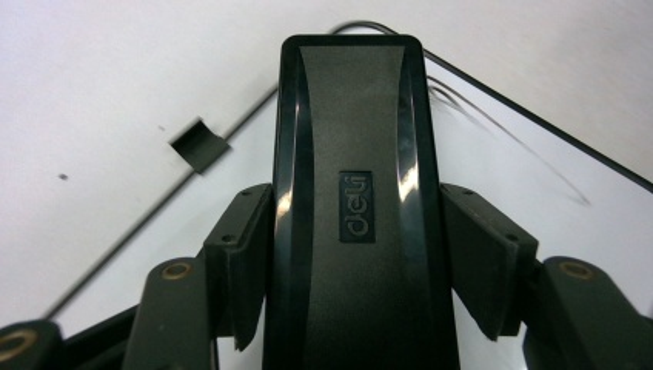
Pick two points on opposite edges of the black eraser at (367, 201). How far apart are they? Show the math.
Physical size ≈ 4.1 cm
Edge pixels: (276, 201), (438, 201)
Size in pixels = 438 - 276 = 162 px
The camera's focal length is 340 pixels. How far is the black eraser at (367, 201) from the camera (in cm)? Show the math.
Depth = focal length * physical size / size in pixels = 340 * 4.1 / 162 = 8.6 cm
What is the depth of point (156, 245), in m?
0.125
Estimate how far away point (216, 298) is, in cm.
6.6
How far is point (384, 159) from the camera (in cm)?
9.0
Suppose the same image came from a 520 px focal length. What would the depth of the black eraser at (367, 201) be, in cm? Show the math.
Depth = focal length * physical size / size in pixels = 520 * 4.1 / 162 = 13.2 cm
